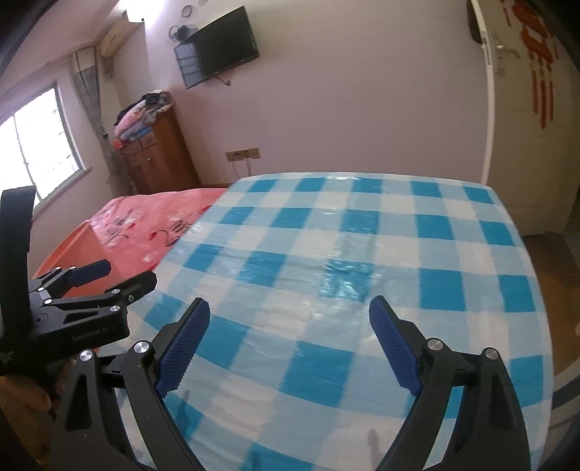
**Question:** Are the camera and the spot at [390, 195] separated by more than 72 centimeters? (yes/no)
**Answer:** No

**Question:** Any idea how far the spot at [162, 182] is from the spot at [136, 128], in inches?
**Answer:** 24.9 inches

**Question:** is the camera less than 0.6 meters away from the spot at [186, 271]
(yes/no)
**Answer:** Yes

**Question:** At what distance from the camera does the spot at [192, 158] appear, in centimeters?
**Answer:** 196.5 centimeters

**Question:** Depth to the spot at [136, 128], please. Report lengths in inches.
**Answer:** 57.1 inches

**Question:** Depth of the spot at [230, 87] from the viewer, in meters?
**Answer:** 1.324 meters

